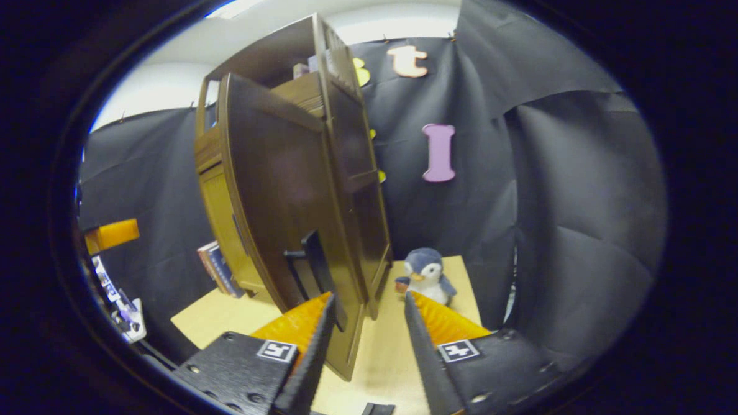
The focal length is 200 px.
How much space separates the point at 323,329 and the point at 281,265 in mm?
107

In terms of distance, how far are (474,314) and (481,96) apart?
1079mm

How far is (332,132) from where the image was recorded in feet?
1.26

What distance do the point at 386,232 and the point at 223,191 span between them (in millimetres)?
624

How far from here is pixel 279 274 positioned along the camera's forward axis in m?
0.17

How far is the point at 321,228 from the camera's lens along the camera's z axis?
30.4 cm

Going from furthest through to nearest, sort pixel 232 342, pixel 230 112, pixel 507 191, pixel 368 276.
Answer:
1. pixel 507 191
2. pixel 368 276
3. pixel 230 112
4. pixel 232 342

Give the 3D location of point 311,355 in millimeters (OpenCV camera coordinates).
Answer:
(-27, 76, 64)

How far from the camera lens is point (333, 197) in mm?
392

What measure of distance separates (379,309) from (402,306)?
0.07 m

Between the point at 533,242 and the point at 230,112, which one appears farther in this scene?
the point at 533,242

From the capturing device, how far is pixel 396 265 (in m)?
0.80

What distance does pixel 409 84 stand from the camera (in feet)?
2.60

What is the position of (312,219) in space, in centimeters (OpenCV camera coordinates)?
(-8.1, 1.9, 27.4)

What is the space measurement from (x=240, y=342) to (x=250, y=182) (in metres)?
0.14

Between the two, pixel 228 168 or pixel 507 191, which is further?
pixel 507 191

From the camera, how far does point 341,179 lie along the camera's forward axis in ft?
1.33

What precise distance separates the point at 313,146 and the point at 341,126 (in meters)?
0.17

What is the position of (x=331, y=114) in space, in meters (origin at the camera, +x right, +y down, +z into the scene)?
(-0.081, -0.233, 0.384)

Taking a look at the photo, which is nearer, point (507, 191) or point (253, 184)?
point (253, 184)

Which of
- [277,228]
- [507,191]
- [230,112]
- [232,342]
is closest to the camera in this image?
[232,342]

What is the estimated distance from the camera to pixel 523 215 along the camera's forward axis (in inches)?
27.29

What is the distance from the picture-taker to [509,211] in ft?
2.63
